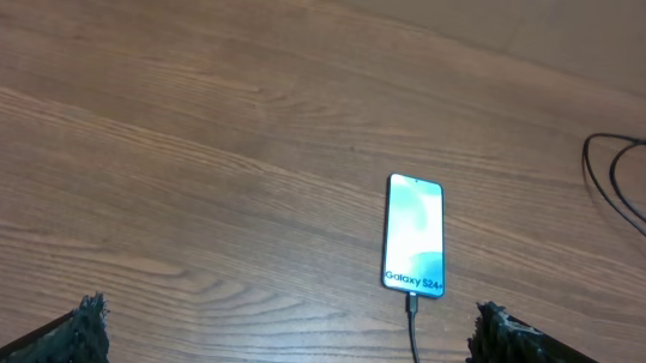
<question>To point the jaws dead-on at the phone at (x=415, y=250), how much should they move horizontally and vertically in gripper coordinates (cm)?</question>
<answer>right 14.7 centimetres / down 20.4 centimetres</answer>
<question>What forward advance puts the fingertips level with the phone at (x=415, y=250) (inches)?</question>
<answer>12.8 inches</answer>
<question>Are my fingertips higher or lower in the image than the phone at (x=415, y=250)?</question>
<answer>lower</answer>
